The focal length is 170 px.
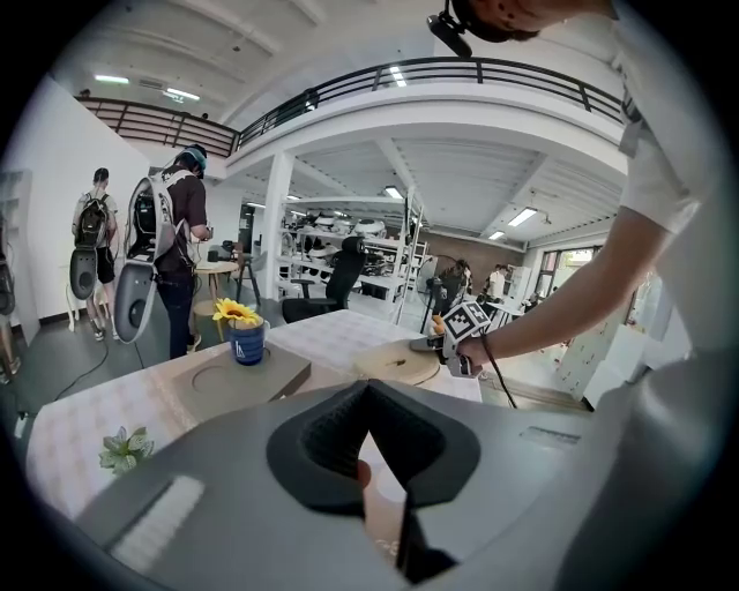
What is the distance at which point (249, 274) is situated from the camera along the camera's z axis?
2.13 meters

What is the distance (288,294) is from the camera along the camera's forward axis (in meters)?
3.35

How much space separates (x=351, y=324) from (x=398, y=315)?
1759 millimetres

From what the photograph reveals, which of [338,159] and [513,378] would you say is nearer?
[513,378]

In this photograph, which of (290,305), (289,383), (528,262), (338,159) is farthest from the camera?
(528,262)

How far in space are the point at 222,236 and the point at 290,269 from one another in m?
2.86

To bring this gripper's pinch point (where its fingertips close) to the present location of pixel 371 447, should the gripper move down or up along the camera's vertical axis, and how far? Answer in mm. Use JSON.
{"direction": "down", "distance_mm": 230}

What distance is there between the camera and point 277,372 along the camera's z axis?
32.2 cm

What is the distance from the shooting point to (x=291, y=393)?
320mm

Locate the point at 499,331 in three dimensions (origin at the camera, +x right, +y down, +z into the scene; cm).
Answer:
(27.6, 8.2, 31.1)

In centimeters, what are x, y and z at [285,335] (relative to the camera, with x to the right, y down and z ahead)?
(-28.0, 14.4, 54.7)

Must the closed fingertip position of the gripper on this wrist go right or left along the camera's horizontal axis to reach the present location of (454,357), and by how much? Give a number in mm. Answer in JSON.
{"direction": "right", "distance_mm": 182}

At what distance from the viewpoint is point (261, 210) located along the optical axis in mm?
5241

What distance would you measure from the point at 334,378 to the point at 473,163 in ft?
10.11

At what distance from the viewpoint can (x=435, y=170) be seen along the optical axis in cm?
249.8

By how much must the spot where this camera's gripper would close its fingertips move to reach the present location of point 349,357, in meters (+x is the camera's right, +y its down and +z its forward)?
(-0.066, 0.141, 0.393)

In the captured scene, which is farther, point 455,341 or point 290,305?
point 290,305

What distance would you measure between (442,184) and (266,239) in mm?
3374

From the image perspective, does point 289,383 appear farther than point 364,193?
No

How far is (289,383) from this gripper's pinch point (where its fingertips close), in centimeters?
28.6

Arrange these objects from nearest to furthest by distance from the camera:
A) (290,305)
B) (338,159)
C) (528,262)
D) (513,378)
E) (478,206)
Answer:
(290,305)
(513,378)
(338,159)
(478,206)
(528,262)

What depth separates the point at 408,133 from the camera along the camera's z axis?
1.42 m

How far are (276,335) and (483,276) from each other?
5626 millimetres

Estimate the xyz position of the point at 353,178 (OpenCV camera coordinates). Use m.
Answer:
(-0.331, -2.601, 3.510)

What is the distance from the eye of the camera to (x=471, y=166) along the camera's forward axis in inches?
81.32

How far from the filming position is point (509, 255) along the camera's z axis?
4.22 meters

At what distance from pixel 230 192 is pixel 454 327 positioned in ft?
20.59
